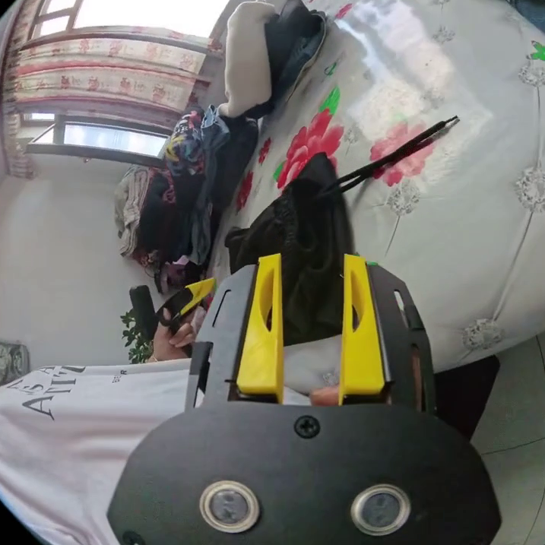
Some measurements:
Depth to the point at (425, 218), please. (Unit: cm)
13.4cm.

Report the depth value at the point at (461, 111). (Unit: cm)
9.5cm.

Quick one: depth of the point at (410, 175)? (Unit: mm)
147mm.

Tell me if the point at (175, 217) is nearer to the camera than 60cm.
No.

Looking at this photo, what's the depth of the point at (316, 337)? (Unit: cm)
24.2cm.

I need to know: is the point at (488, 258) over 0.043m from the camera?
Yes.

